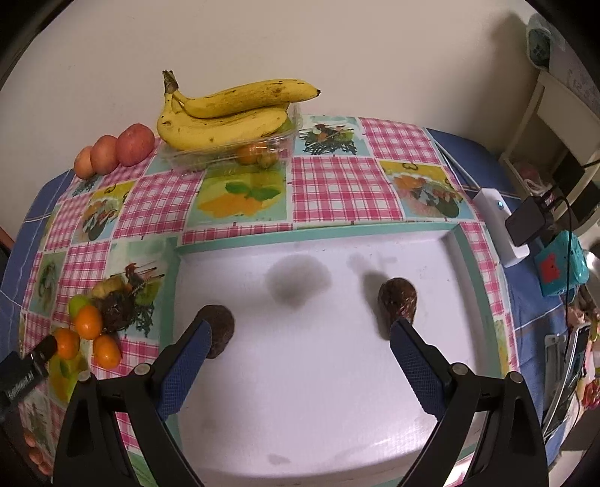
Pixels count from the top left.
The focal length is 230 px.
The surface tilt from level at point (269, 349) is 5 deg.
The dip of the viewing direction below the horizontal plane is 56 deg.
